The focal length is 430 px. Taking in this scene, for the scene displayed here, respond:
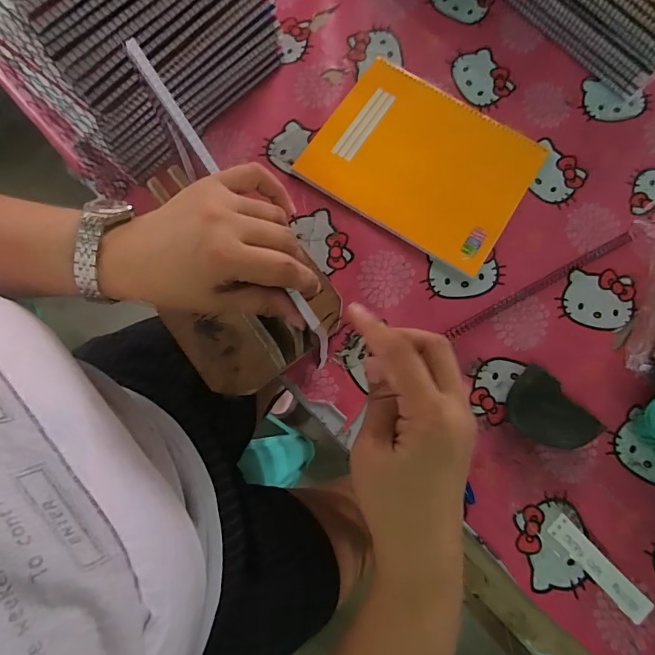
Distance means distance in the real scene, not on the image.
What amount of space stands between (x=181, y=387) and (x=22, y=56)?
1.004 ft

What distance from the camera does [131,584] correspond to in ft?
0.641

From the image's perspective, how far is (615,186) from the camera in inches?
20.47

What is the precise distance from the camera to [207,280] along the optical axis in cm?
24.7

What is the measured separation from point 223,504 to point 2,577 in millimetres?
229

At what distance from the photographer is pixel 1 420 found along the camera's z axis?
0.202 m

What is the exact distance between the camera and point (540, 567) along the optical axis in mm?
419

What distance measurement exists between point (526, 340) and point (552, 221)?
5.90 inches

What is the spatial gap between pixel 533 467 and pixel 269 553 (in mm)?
279

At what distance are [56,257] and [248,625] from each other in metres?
0.356

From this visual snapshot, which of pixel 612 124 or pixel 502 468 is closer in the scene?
pixel 502 468

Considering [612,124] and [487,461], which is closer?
[487,461]

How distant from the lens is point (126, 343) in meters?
0.482

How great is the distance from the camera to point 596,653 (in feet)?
1.320

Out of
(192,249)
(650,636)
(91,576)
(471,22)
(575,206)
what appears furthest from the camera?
(471,22)

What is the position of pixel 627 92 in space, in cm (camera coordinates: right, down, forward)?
(36.8, -28.9, 53.2)

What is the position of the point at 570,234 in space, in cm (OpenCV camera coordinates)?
(28.3, -10.8, 50.4)

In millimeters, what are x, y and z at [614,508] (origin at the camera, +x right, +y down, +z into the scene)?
(287, 181, 433)

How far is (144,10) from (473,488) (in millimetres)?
537

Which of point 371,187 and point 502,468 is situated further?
point 371,187

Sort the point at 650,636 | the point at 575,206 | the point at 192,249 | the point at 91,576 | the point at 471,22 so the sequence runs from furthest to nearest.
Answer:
the point at 471,22 > the point at 575,206 > the point at 650,636 > the point at 192,249 > the point at 91,576

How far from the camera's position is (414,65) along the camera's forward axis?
0.554 meters

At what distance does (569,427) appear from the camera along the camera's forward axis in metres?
0.434
